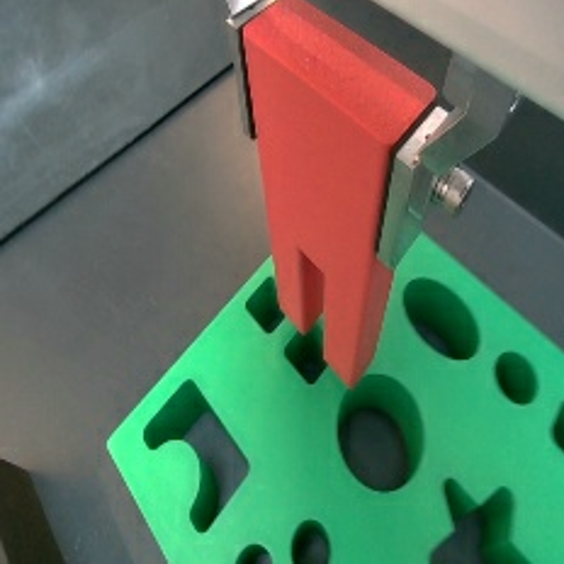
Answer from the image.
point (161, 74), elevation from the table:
2.5 cm.
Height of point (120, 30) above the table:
6.1 cm.
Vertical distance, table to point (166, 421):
3.4 cm.
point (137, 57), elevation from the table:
4.2 cm.
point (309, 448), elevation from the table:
4.9 cm.
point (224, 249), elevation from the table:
0.0 cm.
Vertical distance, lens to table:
28.7 cm.
